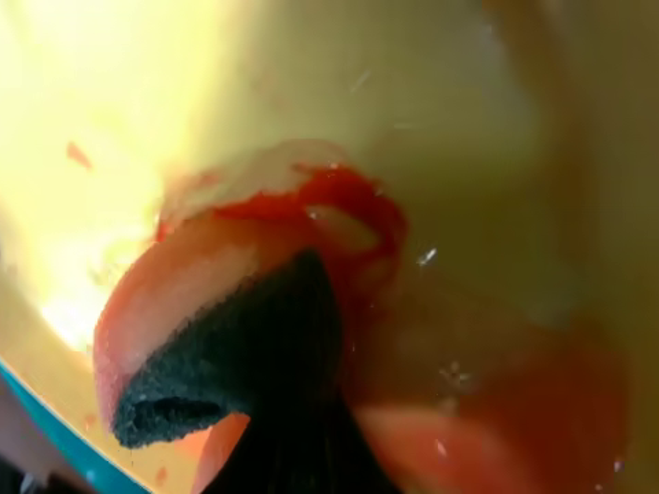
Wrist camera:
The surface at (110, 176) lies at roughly 4 in from the camera.
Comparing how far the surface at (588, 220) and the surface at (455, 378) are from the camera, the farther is the surface at (455, 378).
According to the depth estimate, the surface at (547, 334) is 3 in from the camera.
